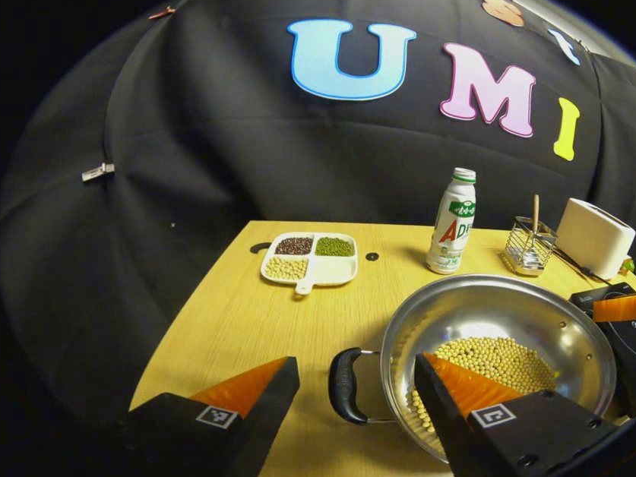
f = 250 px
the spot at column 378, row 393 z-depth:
192 millimeters
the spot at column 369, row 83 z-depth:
460 millimeters
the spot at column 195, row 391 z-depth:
185 millimeters
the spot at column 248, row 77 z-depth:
443 millimeters
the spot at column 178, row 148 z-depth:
510 millimeters
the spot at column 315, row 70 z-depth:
444 millimeters
